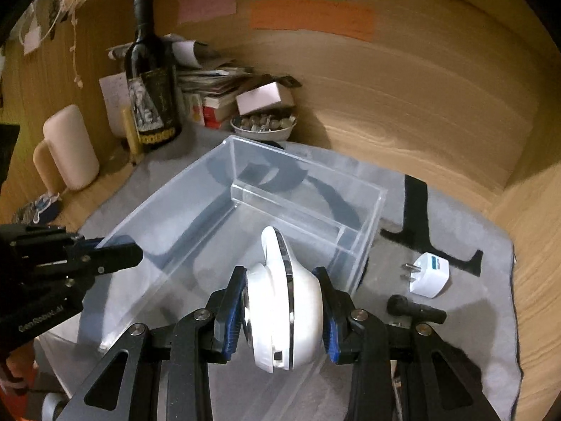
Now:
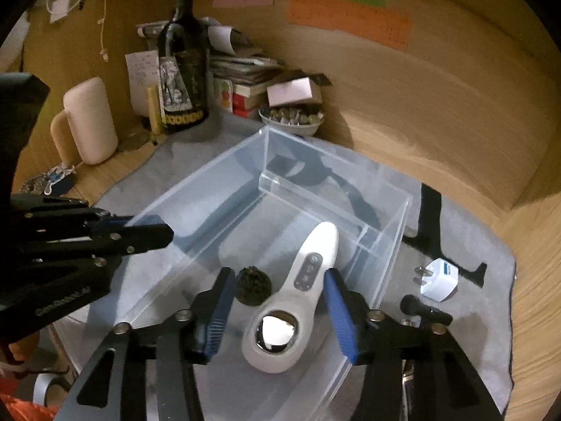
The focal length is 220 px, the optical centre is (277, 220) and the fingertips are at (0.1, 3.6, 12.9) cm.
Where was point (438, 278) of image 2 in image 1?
[427, 273]
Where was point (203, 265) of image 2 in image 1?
[178, 281]
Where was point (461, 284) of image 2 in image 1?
[455, 276]
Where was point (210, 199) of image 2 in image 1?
[185, 215]
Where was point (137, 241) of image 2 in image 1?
[107, 261]
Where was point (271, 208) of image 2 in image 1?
[245, 218]
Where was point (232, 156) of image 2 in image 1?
[202, 169]
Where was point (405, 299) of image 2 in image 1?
[391, 299]
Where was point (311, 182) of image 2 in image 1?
[285, 188]
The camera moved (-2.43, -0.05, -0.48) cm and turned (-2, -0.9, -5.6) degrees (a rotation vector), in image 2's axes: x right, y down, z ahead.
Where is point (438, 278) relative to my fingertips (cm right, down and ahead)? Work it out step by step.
Same point in image 1: (427, 273)
Lens distortion: too large to triangulate
Estimated depth ~ 16.9 cm
Right of the camera ~ 16.0 cm
Down from the camera ~ 5.7 cm
From the fingertips = (right, down, depth) - fingertips = (16.0, 5.7, 16.9) - (0.1, 3.6, 12.9) = (15.9, 2.1, 4.0) cm
Would closing now pinch that exact spot? no
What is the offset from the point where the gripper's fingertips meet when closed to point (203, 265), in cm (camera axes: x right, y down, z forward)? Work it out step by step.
Same point in image 1: (178, 281)
Lens distortion: too large to triangulate
Estimated depth ~ 19.2 cm
Right of the camera ~ -6.9 cm
Down from the camera ~ 4.1 cm
From the fingertips = (right, down, depth) - fingertips = (-6.9, 4.1, 19.2) - (0.1, 3.6, 12.9) = (-7.0, 0.5, 6.3) cm
Would closing now pinch that exact spot? no
